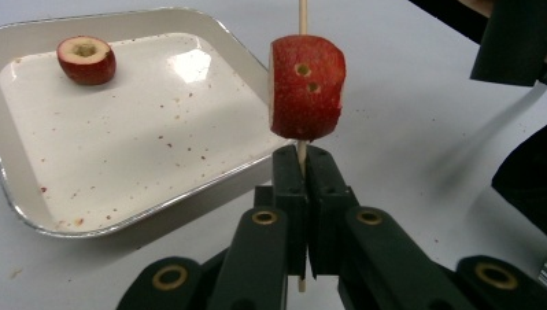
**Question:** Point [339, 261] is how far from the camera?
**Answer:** Approx. 76 millimetres.

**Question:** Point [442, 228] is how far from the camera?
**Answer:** Approx. 180 millimetres.

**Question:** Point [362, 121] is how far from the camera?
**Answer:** Approx. 226 millimetres.

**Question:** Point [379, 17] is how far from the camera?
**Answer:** Approx. 358 millimetres.

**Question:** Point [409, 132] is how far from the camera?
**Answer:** Approx. 231 millimetres.

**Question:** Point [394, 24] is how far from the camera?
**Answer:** Approx. 357 millimetres.

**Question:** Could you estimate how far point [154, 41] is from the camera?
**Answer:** Approx. 218 millimetres.

